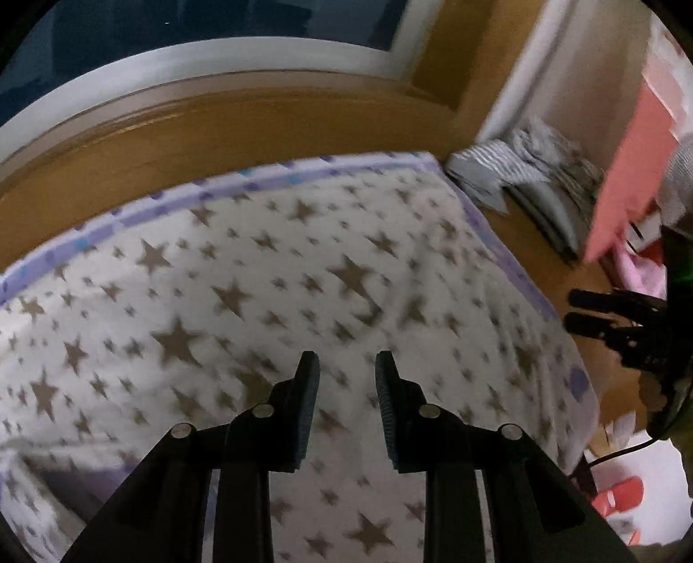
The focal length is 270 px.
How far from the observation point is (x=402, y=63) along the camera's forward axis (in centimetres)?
31.4

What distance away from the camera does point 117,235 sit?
0.177 meters

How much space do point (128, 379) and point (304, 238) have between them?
174 millimetres

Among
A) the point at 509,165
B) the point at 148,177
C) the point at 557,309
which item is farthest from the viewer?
the point at 509,165

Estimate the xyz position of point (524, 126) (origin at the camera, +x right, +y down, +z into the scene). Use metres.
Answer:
(0.336, -0.298, 0.377)

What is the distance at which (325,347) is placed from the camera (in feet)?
0.570

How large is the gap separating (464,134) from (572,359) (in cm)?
34.5

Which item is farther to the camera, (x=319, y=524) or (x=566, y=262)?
(x=566, y=262)

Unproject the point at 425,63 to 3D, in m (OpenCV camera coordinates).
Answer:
(0.120, -0.335, 0.308)

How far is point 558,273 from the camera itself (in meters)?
0.321

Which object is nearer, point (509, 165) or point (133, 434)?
point (133, 434)

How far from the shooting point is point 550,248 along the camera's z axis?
1.152 feet

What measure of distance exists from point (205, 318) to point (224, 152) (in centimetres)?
15.5

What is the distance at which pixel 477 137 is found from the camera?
37.0 centimetres

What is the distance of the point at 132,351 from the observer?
13.7 cm

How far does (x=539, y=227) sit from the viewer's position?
369 mm

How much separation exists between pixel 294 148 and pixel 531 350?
0.306 metres

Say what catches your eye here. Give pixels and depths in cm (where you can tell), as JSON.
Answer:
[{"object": "window", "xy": [214, 24]}, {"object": "lilac mat", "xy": [259, 173], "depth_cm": 24.0}, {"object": "pink-red panel", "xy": [634, 166]}]
